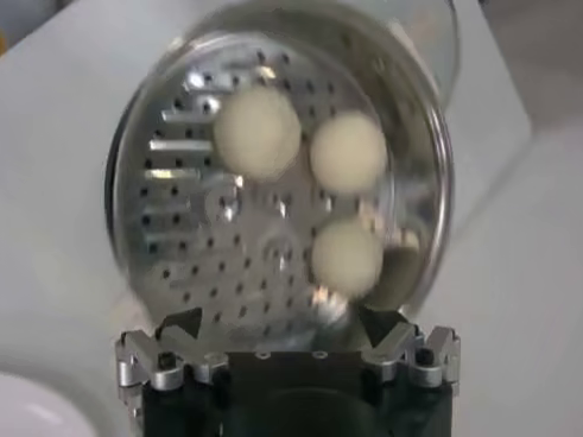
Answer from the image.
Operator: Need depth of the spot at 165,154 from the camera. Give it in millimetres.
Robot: about 314 mm
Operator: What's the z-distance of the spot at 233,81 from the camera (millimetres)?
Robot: about 334 mm
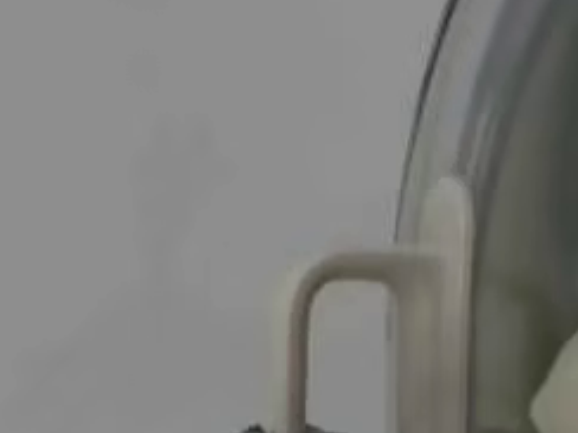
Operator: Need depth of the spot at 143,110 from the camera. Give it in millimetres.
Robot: about 509 mm
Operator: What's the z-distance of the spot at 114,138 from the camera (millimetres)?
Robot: about 508 mm
